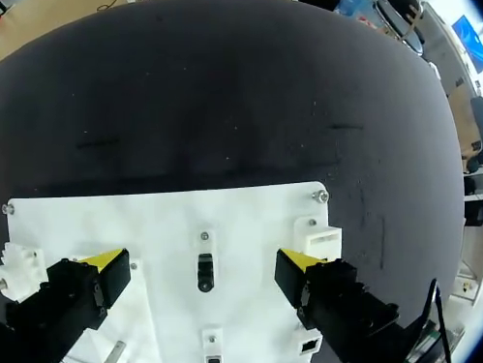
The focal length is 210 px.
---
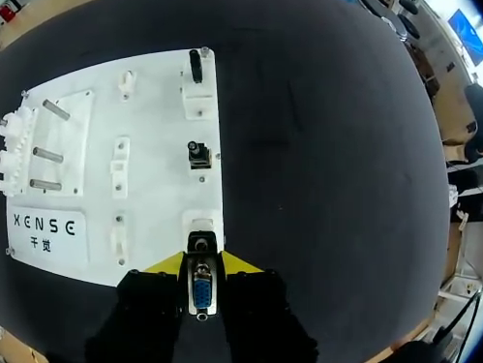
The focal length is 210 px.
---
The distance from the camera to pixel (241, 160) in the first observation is 5.8 inches.
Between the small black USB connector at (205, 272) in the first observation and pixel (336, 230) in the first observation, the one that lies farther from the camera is pixel (336, 230) in the first observation.
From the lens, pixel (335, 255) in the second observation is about 7.7 inches away.
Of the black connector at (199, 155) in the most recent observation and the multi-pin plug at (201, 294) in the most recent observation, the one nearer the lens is the multi-pin plug.
